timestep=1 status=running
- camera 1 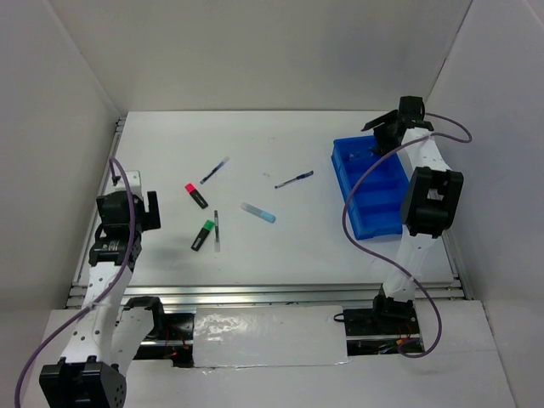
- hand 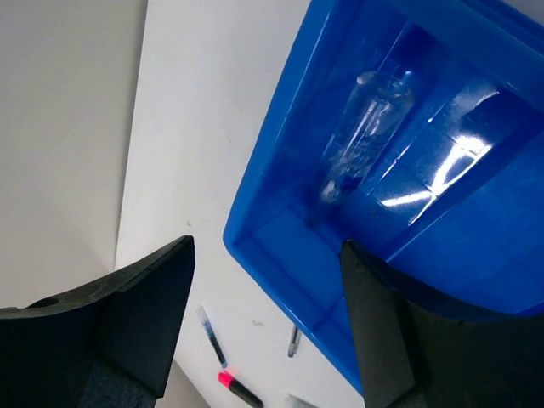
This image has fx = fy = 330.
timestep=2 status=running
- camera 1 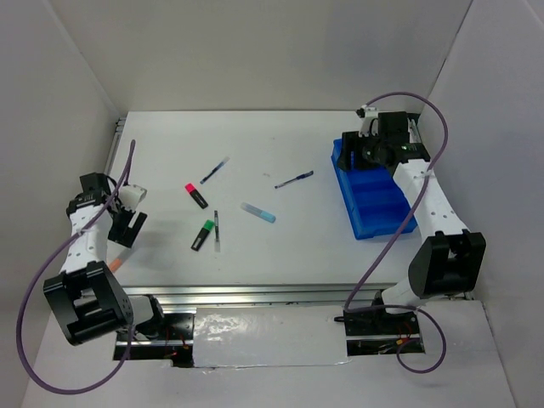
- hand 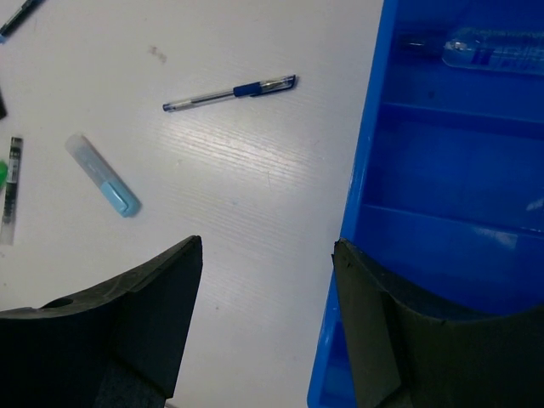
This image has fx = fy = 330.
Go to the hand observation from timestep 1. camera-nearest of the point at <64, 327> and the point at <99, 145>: point at <64, 327>
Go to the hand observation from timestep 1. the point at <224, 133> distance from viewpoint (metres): 0.32
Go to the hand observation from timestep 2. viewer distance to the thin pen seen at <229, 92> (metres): 0.35
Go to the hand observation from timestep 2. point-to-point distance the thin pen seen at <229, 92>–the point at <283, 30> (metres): 0.08
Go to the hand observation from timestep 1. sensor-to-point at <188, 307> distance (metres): 0.62
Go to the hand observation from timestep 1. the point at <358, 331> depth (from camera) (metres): 0.11
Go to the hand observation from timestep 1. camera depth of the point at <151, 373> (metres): 0.10
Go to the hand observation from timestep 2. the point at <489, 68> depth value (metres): 0.28
